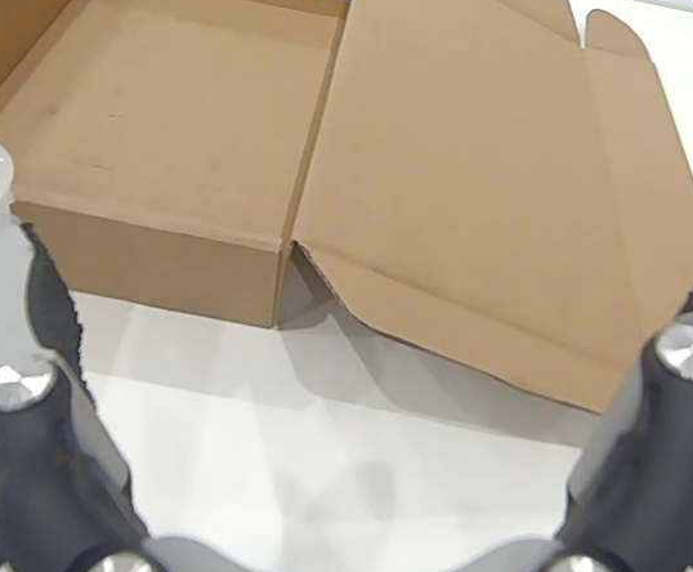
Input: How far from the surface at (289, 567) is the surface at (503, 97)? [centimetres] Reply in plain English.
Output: The 3D distance between the surface at (503, 97) and the surface at (289, 567) comes to 29 centimetres.
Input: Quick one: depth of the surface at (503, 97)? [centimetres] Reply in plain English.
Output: The distance between the lens and the surface at (503, 97) is 39 centimetres.
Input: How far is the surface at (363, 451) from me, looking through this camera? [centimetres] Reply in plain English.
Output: The depth of the surface at (363, 451) is 29 centimetres.
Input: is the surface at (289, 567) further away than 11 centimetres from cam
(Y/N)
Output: Y.
